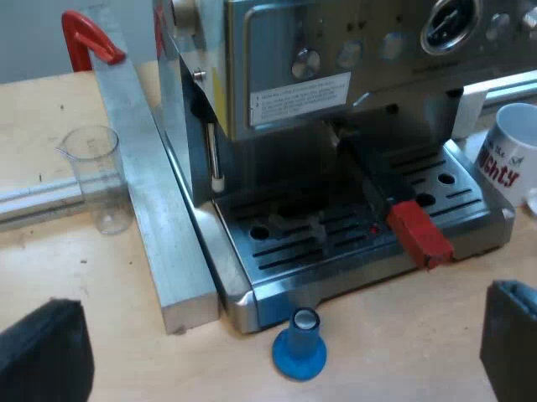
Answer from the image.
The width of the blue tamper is 0.048 m.
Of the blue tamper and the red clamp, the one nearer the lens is the blue tamper.
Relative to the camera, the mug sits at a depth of 0.568 m.
